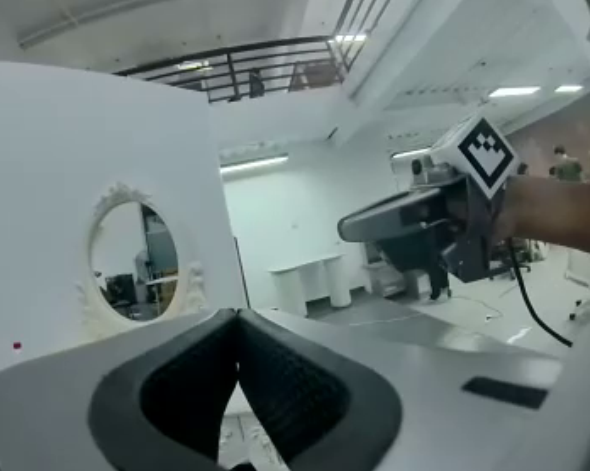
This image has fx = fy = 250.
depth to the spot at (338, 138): 396.5 centimetres
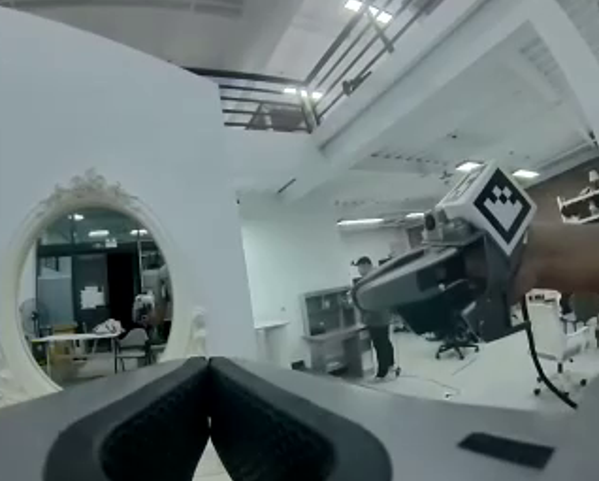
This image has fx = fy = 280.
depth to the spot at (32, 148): 57.7 centimetres
